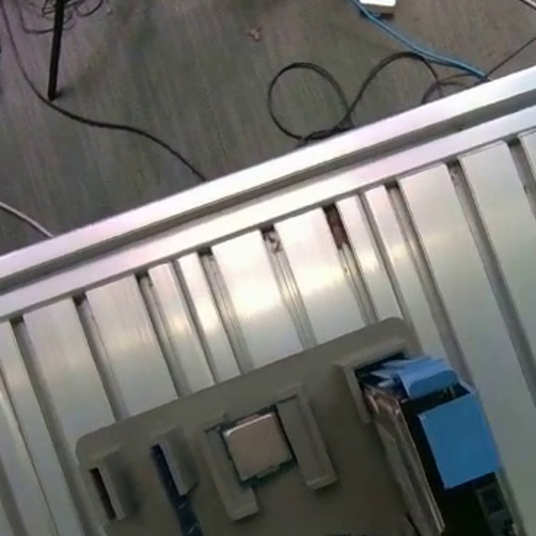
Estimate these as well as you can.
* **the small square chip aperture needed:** 33 millimeters.
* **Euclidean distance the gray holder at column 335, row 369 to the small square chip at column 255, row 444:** 63 millimeters.
